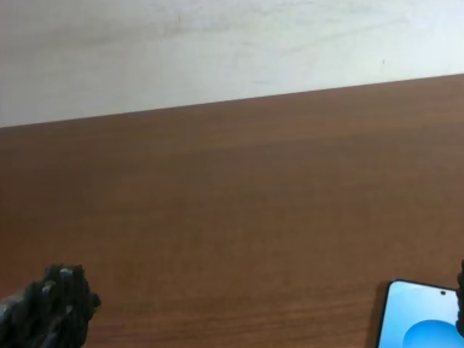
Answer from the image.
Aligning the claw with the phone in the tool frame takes 9.3 cm to the right and 15.0 cm down.
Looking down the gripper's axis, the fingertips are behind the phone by 10.2 cm.
